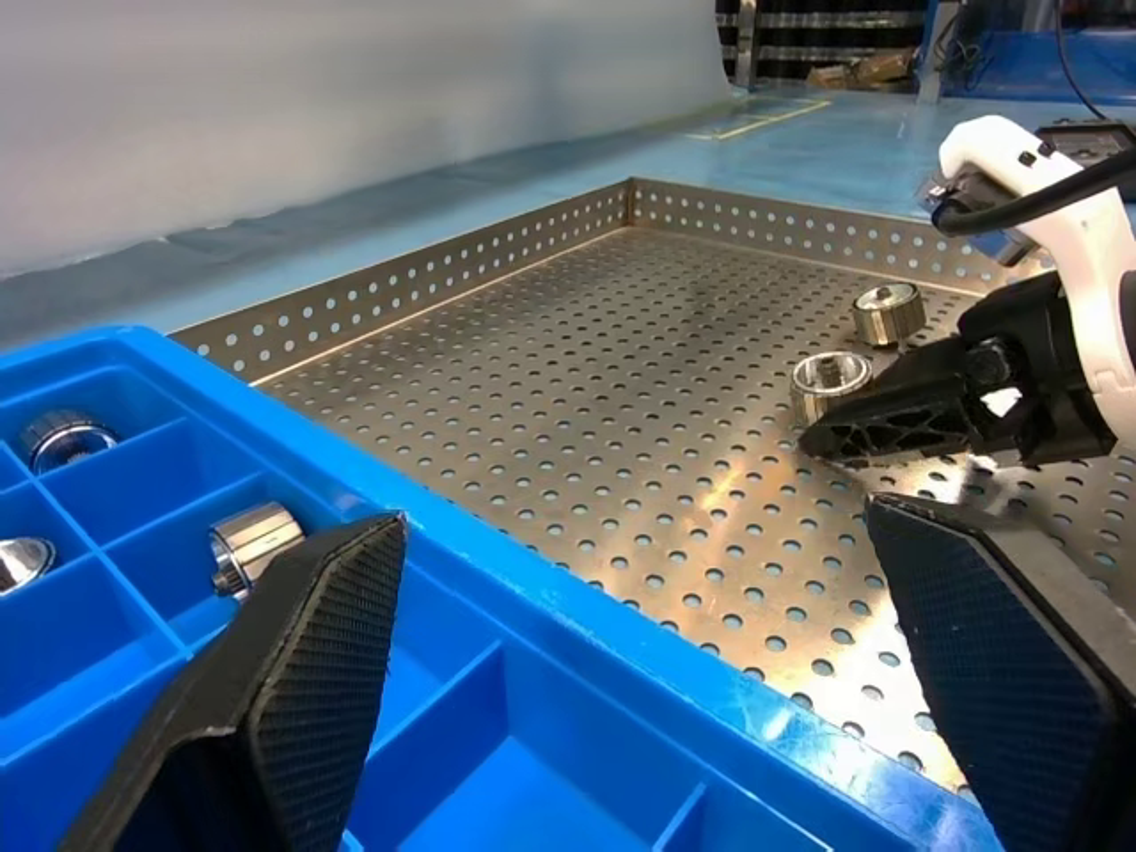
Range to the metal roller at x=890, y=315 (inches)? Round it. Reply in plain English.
The camera is separated from the metal roller at x=890, y=315 by 16 in.
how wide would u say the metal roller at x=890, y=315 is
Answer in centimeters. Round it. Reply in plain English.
A grasp on the metal roller at x=890, y=315 requires a jaw opening of about 4 cm.
